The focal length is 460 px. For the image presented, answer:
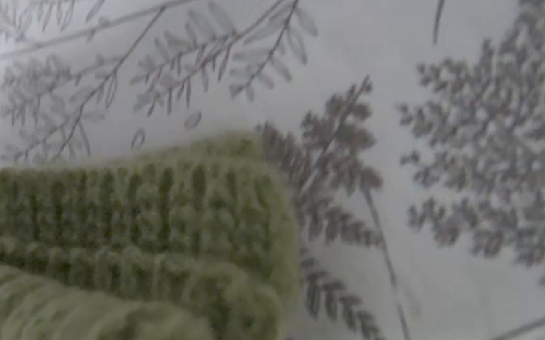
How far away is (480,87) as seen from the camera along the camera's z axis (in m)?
0.105

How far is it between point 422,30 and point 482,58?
1.2 cm

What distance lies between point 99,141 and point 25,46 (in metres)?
0.039

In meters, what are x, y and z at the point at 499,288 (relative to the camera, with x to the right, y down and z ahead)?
(0.043, 0.023, 0.103)

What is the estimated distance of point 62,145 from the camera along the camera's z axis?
12.9 cm

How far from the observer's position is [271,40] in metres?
0.115

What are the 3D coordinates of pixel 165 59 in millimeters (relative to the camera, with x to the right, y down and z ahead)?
(-29, -27, 121)

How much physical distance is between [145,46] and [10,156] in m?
0.057

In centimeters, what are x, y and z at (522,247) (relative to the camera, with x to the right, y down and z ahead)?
(4.7, 1.5, 10.2)

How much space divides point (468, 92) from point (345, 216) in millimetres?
32

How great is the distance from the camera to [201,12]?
11.9 centimetres

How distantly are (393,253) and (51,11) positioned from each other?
0.364ft

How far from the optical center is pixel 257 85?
0.115 m

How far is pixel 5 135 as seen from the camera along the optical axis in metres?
0.135

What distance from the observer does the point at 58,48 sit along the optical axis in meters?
0.130

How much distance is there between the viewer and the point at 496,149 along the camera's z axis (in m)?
0.104

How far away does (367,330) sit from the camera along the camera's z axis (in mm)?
108

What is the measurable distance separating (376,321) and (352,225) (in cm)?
2.1
